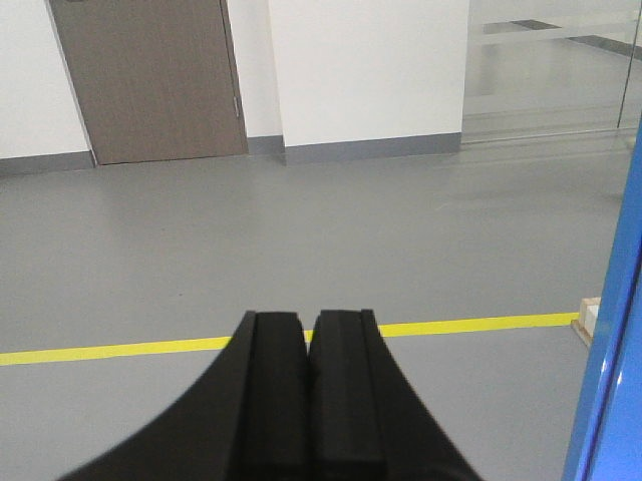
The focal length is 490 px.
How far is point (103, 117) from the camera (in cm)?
277.6
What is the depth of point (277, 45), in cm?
242.9
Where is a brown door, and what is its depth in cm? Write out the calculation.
Position in the image: (151, 79)
Edges: (72, 83), (236, 70)
Span in pixels = sqrt((236 - 72)^2 + (83 - 70)^2) = 165 px
Physical span: about 88.4 cm
Distance = focal length * physical span / span in pixels = 490 * 88.4 / 165 = 262.5 cm
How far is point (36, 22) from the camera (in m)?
2.54
